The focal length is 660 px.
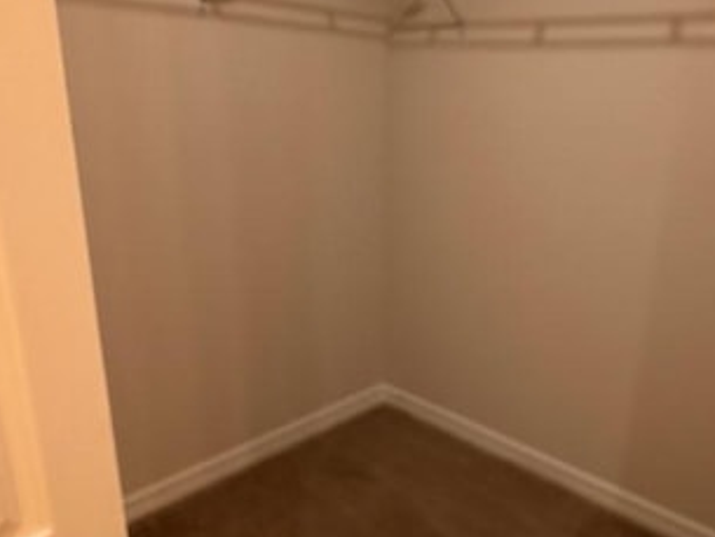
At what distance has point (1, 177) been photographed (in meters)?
0.50

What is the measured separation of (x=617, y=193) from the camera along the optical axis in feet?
6.00

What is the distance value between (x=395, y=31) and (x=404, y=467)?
1543mm

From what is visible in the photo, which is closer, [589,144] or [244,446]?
[589,144]

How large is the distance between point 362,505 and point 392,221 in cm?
105

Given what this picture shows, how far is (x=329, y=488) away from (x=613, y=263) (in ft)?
3.88

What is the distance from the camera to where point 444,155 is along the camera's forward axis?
2301 mm

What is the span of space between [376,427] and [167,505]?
2.56 feet

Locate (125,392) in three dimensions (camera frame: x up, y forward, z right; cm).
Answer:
(-37, 205, -65)

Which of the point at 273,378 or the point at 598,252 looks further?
the point at 273,378

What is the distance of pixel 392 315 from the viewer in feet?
8.76

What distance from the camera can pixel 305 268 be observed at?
7.83 ft

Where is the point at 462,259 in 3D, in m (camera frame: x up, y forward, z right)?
(0.03, 2.32, 0.39)

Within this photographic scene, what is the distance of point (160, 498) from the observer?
7.10ft

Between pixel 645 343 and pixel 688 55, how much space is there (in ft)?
2.67

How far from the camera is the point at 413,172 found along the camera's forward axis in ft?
7.98

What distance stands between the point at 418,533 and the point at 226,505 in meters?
0.62

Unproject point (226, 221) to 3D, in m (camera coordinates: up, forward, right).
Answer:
(0.14, 2.16, -0.39)

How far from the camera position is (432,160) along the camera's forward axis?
2349mm

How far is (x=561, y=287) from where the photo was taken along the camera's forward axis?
2.03 metres

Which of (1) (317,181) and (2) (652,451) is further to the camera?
(1) (317,181)
